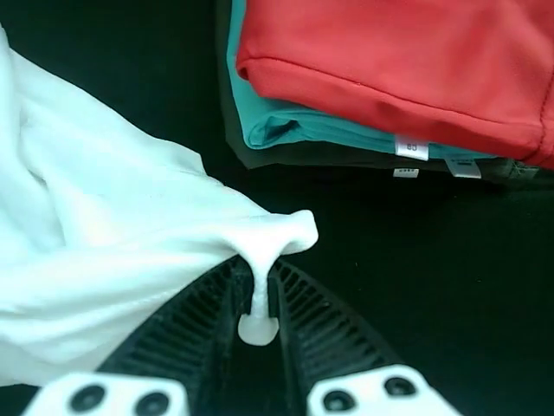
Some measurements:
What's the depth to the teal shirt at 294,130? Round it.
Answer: Maybe 7 inches.
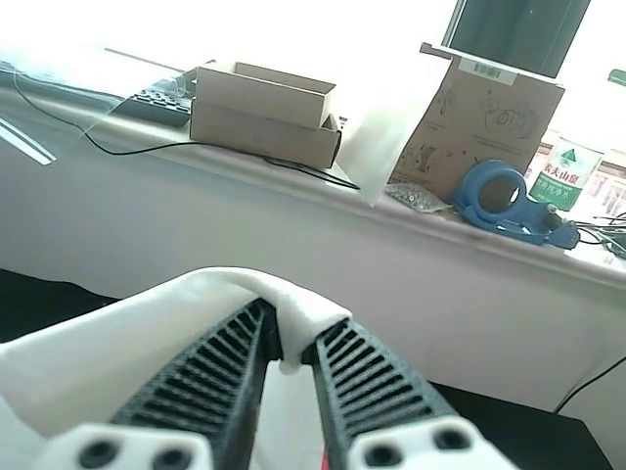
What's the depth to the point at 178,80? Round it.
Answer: Maybe 25 inches.
